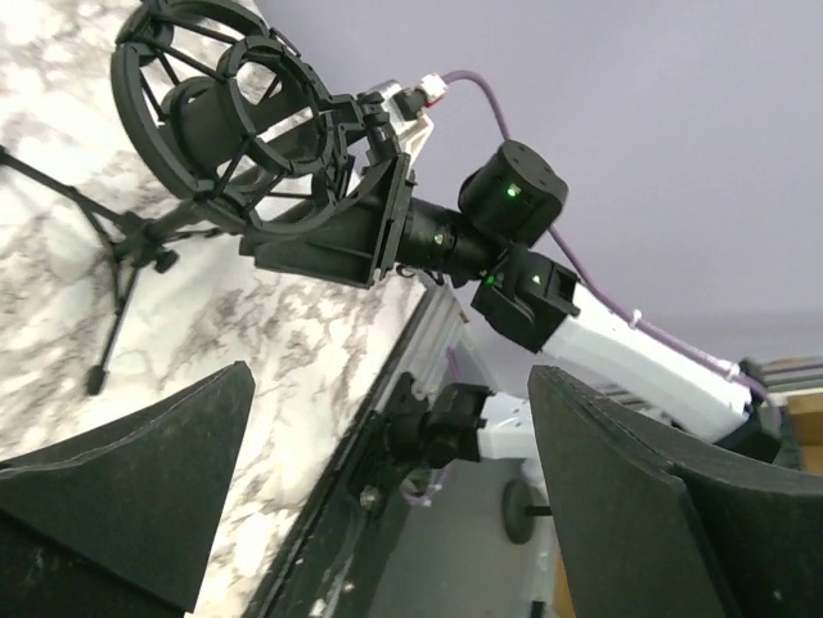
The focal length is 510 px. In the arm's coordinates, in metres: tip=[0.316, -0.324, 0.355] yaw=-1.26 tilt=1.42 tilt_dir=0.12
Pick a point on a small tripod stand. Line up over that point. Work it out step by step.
Small tripod stand: pixel (144, 241)
Where the gripper would land: (1, 476)
Gap right in the image: about 0.020 m
Gap up in the image: about 0.170 m
Image right, in the arm's axes = (cos(yaw), sin(yaw)) = (cos(-1.26), sin(-1.26)) = (0.306, -0.952)
Image up, in the arm's axes = (-sin(yaw), cos(yaw)) = (0.952, 0.306)
Move = gap right * image right + gap up * image up = 0.020 * (0.306, -0.952) + 0.170 * (0.952, 0.306) = (0.168, 0.033) m
Goal = tip + move = (0.316, -0.324) + (0.168, 0.033) = (0.484, -0.291) m
Distance to move = sqrt(0.168^2 + 0.033^2) = 0.171 m
Lined up already (within 0.02 m)? 0.171 >= 0.02, so no
